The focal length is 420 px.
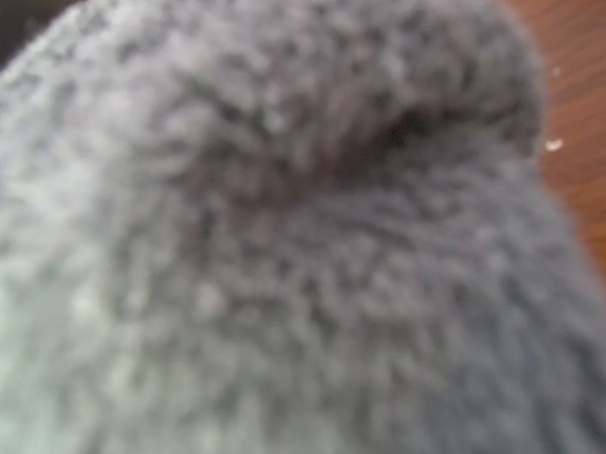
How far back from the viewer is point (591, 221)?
10.1 centimetres

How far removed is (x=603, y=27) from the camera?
0.101 m

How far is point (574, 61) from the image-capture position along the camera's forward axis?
0.103m

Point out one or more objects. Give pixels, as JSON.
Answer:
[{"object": "cloth", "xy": [257, 240]}]

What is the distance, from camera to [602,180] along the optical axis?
100 mm
